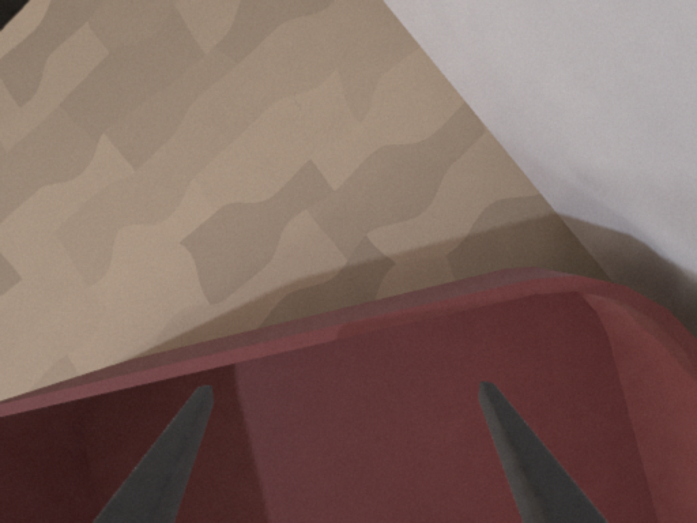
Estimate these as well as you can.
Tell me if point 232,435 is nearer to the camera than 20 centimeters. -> No
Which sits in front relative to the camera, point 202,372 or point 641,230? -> Point 641,230
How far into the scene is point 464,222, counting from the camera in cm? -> 22.7 centimeters
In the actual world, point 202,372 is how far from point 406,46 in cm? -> 17.5 centimeters
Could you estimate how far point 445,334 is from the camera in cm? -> 22.7 centimeters
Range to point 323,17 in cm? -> 23.9 centimeters
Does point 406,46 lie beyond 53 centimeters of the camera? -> No
